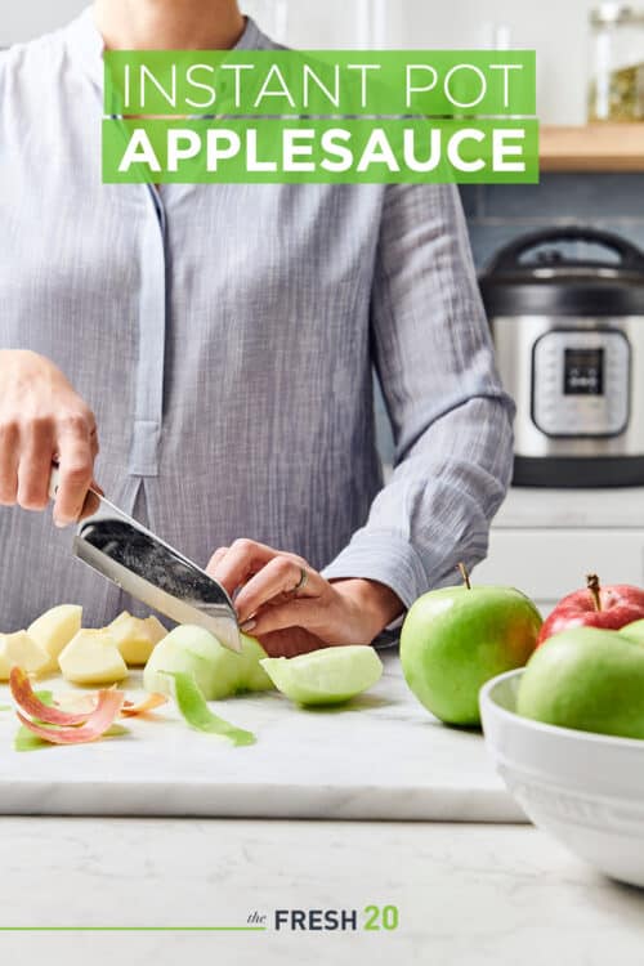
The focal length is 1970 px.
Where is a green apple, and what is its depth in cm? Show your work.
Location: (465, 645)
Edges: (415, 694), (519, 591)
Size in pixels = sqrt((519 - 415)^2 + (694 - 591)^2) = 146 px
Physical size: about 8.7 cm
Distance from the camera = focal length * physical size / size in pixels = 1970 * 8.7 / 146 = 117.4 cm
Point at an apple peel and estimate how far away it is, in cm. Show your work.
Location: (86, 728)
Edges: (35, 734), (120, 710)
Size in pixels = sqrt((120 - 35)^2 + (734 - 710)^2) = 88 px
Physical size: about 5.2 cm
Distance from the camera = focal length * physical size / size in pixels = 1970 * 5.2 / 88 = 116.4 cm
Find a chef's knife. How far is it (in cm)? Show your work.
Location: (151, 568)
Edges: (49, 491), (240, 640)
Size in pixels = sqrt((240 - 49)^2 + (640 - 491)^2) = 242 px
Physical size: about 15.3 cm
Distance from the camera = focal length * physical size / size in pixels = 1970 * 15.3 / 242 = 124.5 cm
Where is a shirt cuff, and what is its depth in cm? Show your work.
Location: (381, 564)
Edges: (340, 553), (426, 577)
Size in pixels = sqrt((426 - 340)^2 + (577 - 553)^2) = 89 px
Physical size: about 6.4 cm
Distance from the camera = focal length * physical size / size in pixels = 1970 * 6.4 / 89 = 141.7 cm
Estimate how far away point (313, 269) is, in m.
1.564
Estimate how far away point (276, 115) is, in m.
1.625
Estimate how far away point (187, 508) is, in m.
1.562
